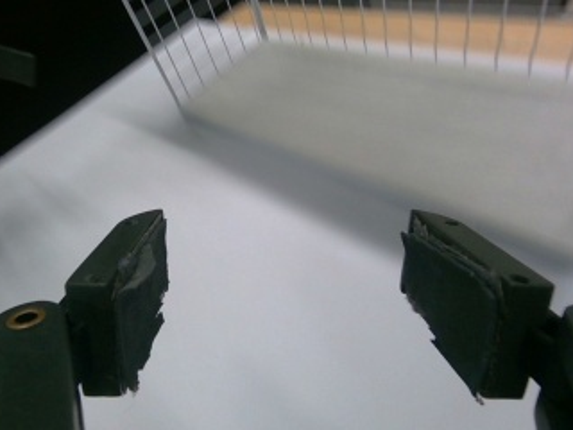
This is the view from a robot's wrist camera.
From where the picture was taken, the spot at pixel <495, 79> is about 0.330m away.
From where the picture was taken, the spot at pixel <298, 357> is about 0.236m away.
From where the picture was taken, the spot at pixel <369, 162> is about 0.307m away.
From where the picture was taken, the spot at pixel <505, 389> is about 0.075m away.
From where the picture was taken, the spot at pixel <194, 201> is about 0.351m away.
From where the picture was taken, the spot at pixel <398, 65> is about 0.378m away.
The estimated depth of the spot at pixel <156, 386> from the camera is 0.246m.
